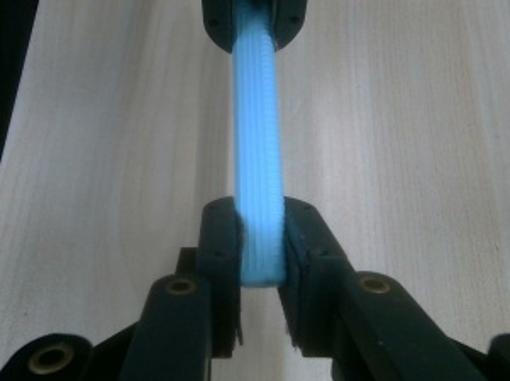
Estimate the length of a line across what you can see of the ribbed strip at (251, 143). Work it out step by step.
True span: about 1.1 cm
Endpoints: (234, 144), (280, 143)
Apparent span = sqrt((280 - 234)^2 + (144 - 143)^2) = 46 px
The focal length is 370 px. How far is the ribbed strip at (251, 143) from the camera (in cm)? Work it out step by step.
Distance = focal length * true span / apparent span = 370 * 1.1 / 46 = 8.8 cm
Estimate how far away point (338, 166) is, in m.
0.142
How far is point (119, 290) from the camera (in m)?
0.131
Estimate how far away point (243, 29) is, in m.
0.096
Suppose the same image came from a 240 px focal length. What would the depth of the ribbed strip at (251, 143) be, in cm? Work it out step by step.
Distance = focal length * true span / apparent span = 240 * 1.1 / 46 = 5.7 cm
